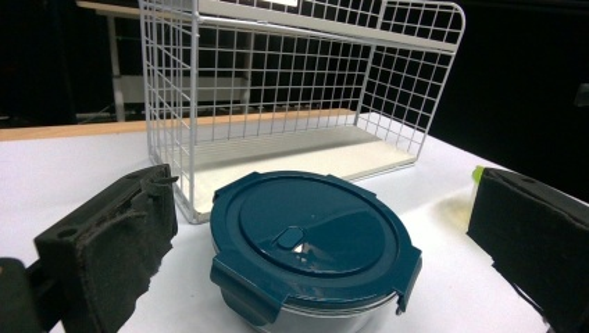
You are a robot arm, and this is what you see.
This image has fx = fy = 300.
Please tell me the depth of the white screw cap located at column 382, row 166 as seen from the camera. I'd need a view that shows the white screw cap, and this one doesn't.
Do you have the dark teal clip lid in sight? yes
